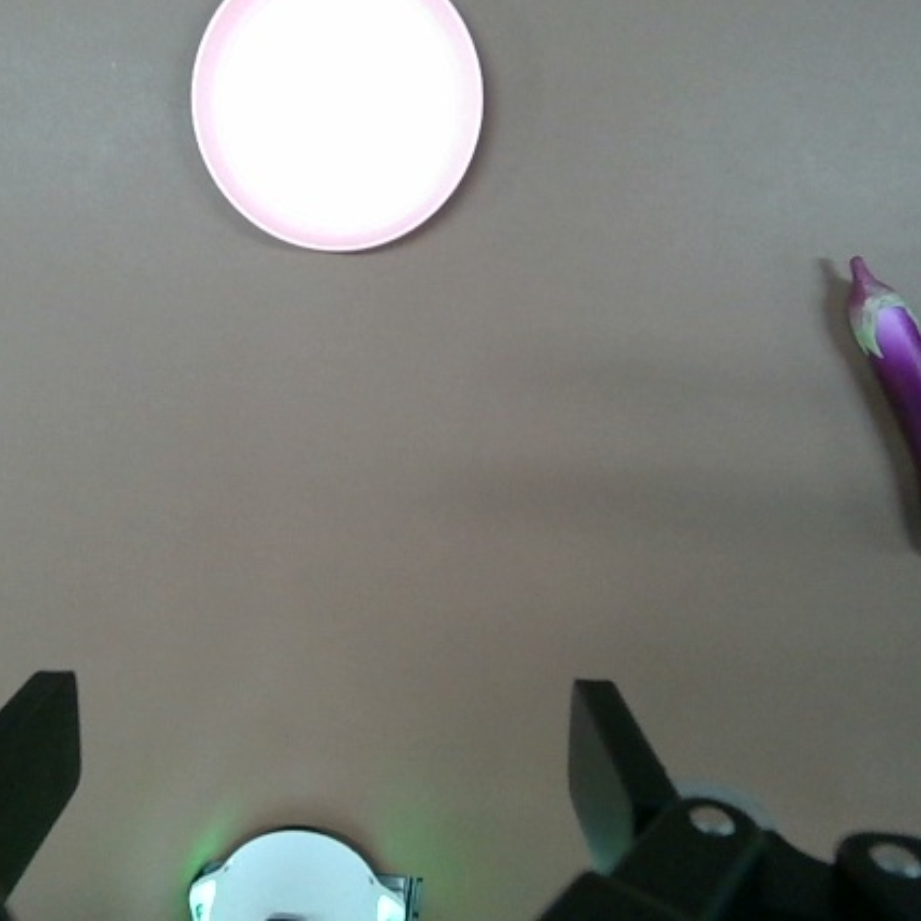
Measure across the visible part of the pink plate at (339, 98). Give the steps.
Real span ~ 19.9 cm
Edge pixels: (190, 98), (484, 98)
Span in the image = 484 - 190 = 294 px
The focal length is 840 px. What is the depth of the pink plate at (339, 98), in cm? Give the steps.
Distance = focal length * real span / span in the image = 840 * 19.9 / 294 = 56.9 cm
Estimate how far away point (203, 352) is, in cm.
63.2
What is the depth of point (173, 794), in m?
0.721
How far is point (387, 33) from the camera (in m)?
0.572
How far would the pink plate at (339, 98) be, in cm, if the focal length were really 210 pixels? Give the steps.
Distance = focal length * real span / span in the image = 210 * 19.9 / 294 = 14.2 cm
